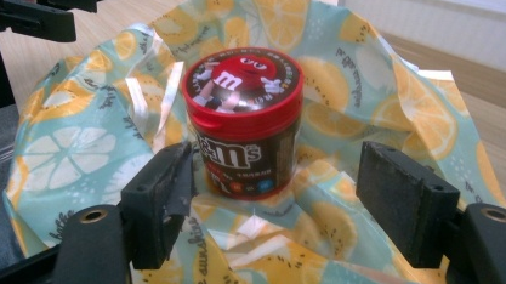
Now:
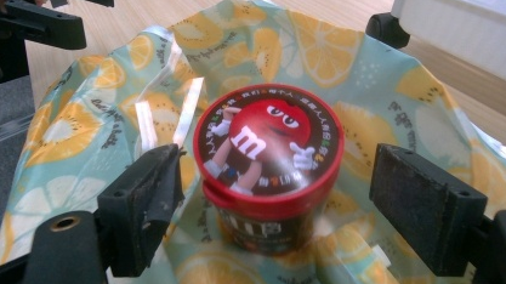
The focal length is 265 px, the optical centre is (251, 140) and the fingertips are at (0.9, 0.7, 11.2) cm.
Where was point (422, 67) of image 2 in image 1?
[353, 13]
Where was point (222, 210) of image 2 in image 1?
[209, 144]
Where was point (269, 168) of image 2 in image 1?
[246, 94]
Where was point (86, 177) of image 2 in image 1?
[88, 127]
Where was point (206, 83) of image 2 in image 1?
[186, 66]
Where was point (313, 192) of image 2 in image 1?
[283, 108]
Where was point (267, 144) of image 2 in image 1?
[242, 80]
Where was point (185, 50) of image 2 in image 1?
[165, 42]
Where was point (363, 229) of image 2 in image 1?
[330, 161]
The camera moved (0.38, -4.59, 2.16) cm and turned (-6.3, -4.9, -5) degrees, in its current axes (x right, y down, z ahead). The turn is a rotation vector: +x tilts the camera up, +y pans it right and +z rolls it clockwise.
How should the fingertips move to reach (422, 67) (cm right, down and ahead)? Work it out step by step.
In image 1: (353, 13)
Lens distortion: small
With the camera's turn undone = (353, 13) rotated by (6.3, 4.9, 5) degrees = (401, -20)
Disparity in y = -20 − 67 = -87 px
Pixels from centre = -20 − 140 = -160 px
Depth = (focal length × move down − pixels from centre × move ahead) / disparity = (265 × (-4.59) − (-160) × 2.16) / (-87) = (-1216.35 − (-345.6)) / (-87) = -870.75 / (-87) = 10.0 cm
Right of the camera = (x − centre x) × depth / focal length = (422 − 251) × 10.0 / 265 = 6.5 cm
Down from the camera = (y − centre y) × depth / focal length = (67 − 140) × 10.0 / 265 = -2.8 cm
From the fingertips = (right, down, depth) − fingertips = (6.5, -2.8, 10.0) − (0.9, 0.7, 11.2) = (5.6, -3.5, -1.2) cm
Between the fingers? no
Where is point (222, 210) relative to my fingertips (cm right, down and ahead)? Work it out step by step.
In image 1: (209, 144)
Lens distortion: small
With the camera's turn undone = (209, 144) rotated by (6.3, 4.9, 5) degrees = (233, 112)
Disparity in y = 112 − 210 = -98 px
Pixels from centre = 112 − 140 = -28 px
Depth = (focal length × move down − pixels from centre × move ahead) / disparity = (265 × (-4.59) − (-28) × 2.16) / (-98) = (-1216.35 − (-60.48)) / (-98) = -1155.87 / (-98) = 11.8 cm
Right of the camera = (x − centre x) × depth / focal length = (222 − 251) × 11.8 / 265 = -1.3 cm
Down from the camera = (y − centre y) × depth / focal length = (210 − 140) × 11.8 / 265 = 3.1 cm
From the fingertips = (right, down, depth) − fingertips = (-1.3, 3.1, 11.8) − (0.9, 0.7, 11.2) = (-2.2, 2.4, 0.6) cm
Between the fingers? no
